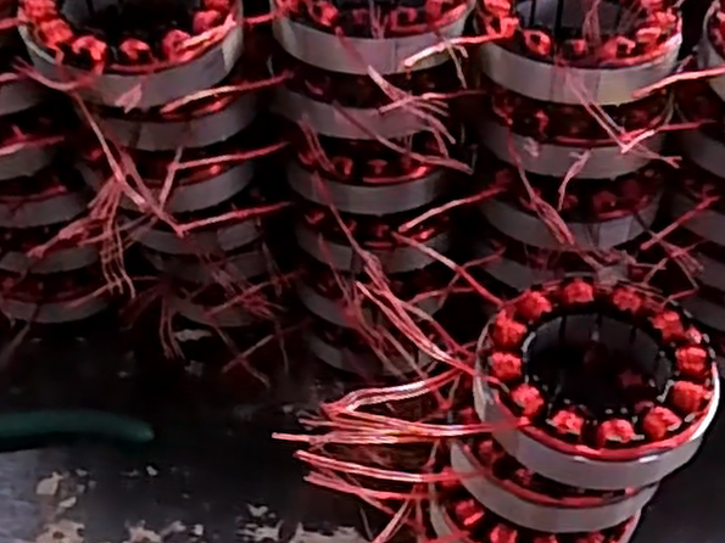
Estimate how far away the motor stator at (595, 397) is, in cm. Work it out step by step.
Edges: (471, 384), (720, 384)
True size ≈ 9.3 cm
Size in pixels = 720 - 471 = 249 px
Focal length ≈ 860 px
Depth = focal length × true size / size in pixels = 860 × 9.3 / 249 = 32.1 cm
